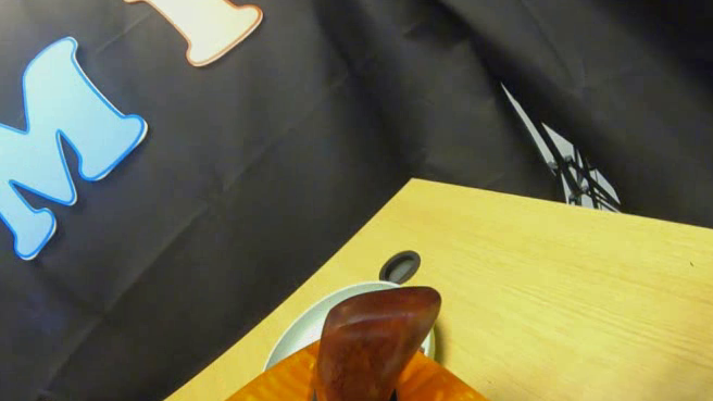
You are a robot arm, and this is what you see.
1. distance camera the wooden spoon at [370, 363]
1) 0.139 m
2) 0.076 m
2
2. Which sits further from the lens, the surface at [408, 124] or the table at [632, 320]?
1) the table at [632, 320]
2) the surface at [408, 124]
2
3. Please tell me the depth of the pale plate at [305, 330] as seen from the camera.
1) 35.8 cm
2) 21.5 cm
1
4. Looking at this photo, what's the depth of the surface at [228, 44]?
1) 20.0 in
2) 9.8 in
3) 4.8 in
1
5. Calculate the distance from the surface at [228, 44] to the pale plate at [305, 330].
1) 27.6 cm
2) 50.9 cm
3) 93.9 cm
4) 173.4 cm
2
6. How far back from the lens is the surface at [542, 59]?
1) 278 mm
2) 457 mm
2
